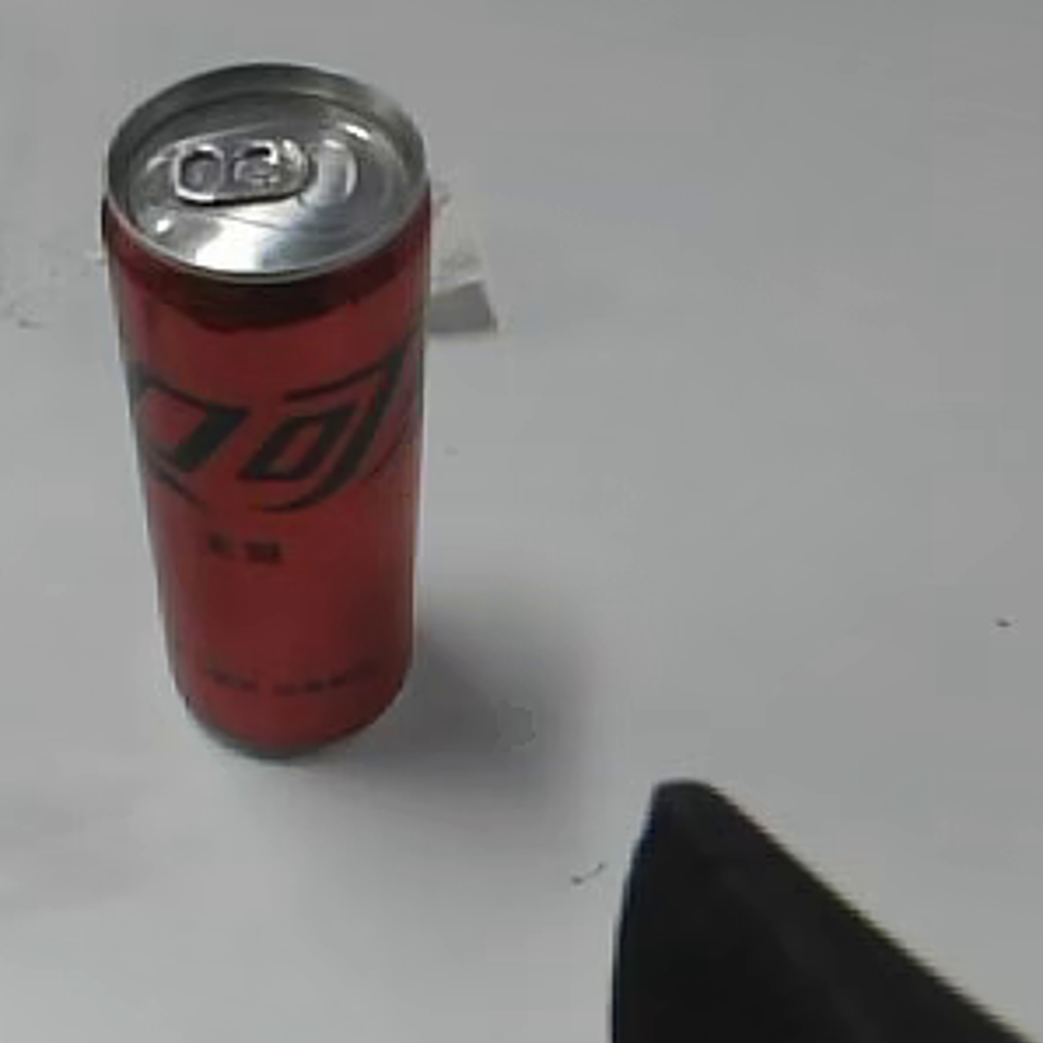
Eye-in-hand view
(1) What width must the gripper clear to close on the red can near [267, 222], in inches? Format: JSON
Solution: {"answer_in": 2}
